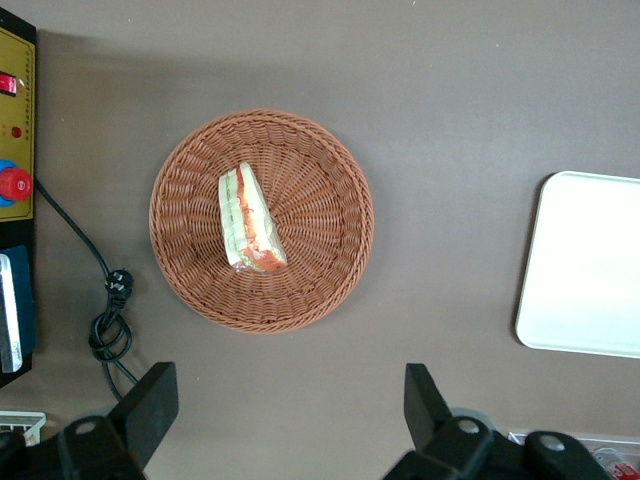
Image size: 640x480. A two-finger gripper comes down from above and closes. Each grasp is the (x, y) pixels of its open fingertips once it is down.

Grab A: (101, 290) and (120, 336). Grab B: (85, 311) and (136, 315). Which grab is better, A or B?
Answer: B

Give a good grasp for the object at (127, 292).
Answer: [[91, 310], [131, 314]]

